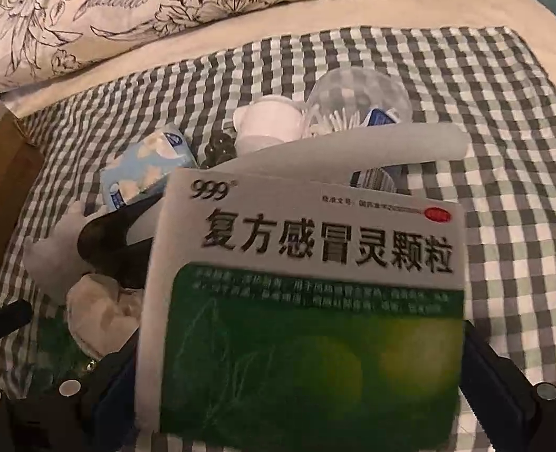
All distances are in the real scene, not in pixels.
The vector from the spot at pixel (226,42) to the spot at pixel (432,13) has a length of 23.0 cm.
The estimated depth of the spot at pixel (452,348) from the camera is 7.5 cm.
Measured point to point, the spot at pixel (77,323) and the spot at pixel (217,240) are 11.7 cm apart.
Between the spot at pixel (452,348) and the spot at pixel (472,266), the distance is 9.5 cm.
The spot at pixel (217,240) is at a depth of 8.3 cm.
